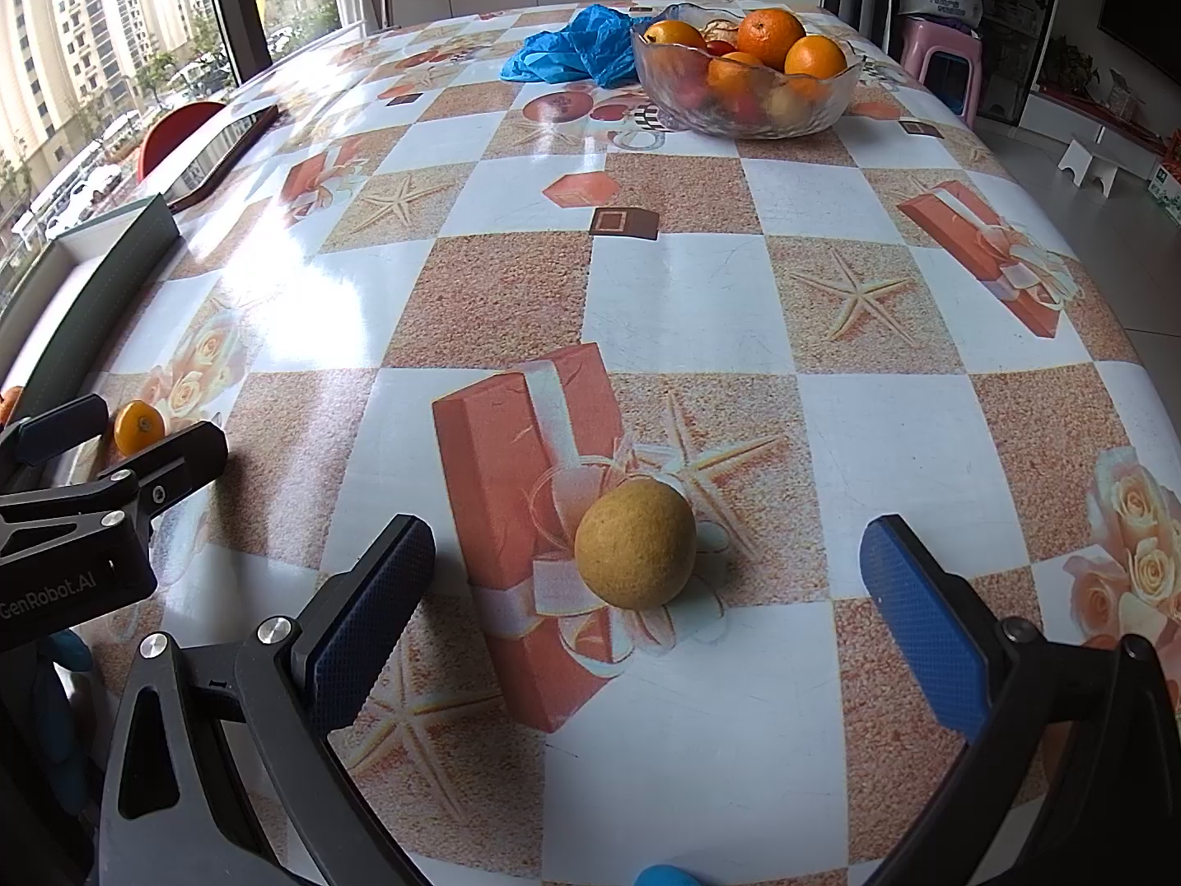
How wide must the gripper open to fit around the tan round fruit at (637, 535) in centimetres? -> 2.4 cm
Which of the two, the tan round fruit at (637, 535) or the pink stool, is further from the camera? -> The pink stool
